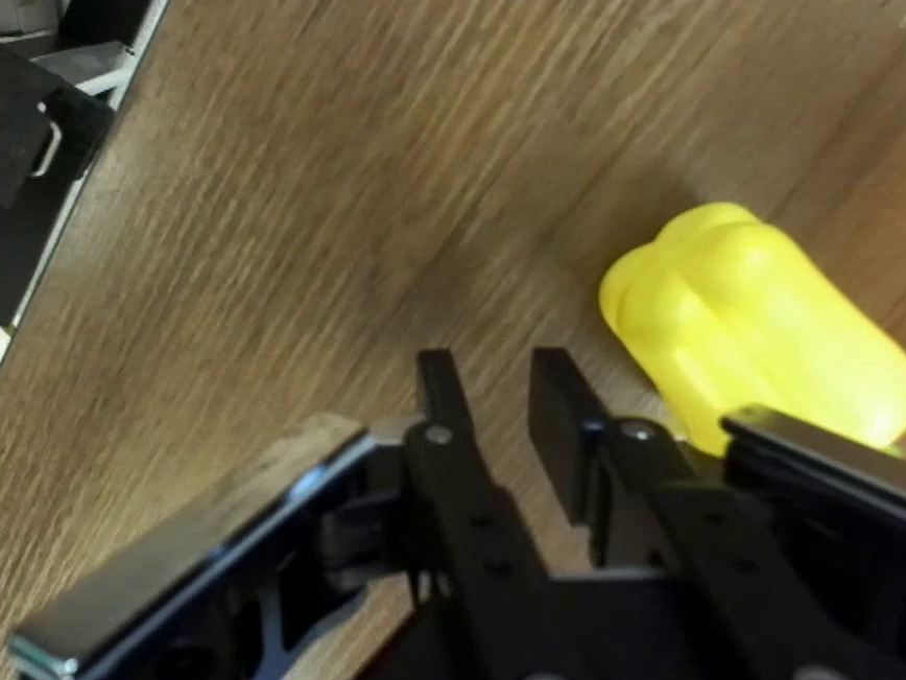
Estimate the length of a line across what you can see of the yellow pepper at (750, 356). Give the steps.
Real span ≈ 4.2 cm
Edges: (684, 425), (827, 279)
Span in the image = √((827 - 684)² + (425 - 279)²) = 204 px
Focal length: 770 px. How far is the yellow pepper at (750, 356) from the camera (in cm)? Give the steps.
Depth = focal length × real span / span in the image = 770 × 4.2 / 204 = 15.9 cm
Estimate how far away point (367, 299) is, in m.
0.190
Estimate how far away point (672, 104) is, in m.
0.176
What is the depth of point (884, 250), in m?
0.194
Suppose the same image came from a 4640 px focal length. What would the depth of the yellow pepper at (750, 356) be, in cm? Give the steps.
Depth = focal length × real span / span in the image = 4640 × 4.2 / 204 = 95.5 cm
